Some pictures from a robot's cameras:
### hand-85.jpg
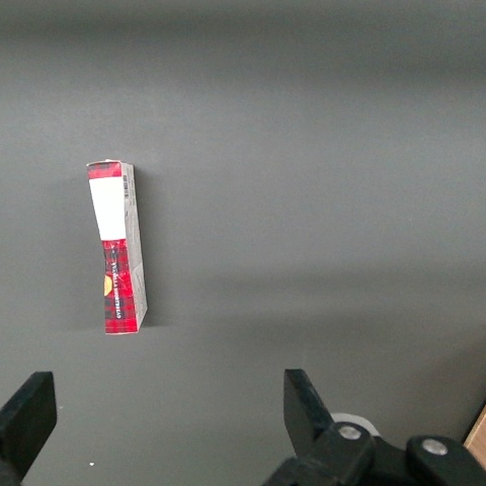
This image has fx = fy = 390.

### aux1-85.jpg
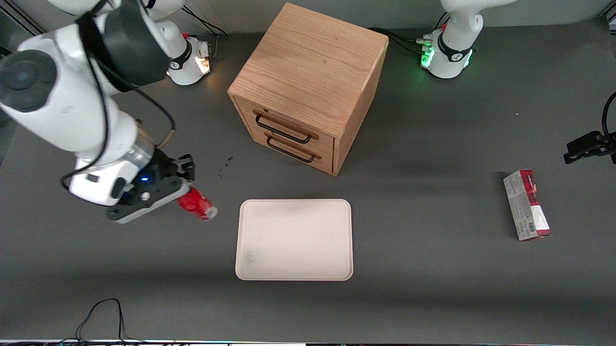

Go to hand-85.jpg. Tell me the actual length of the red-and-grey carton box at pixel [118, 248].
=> 0.215 m.
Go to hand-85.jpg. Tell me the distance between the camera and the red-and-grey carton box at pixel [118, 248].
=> 0.472 m.
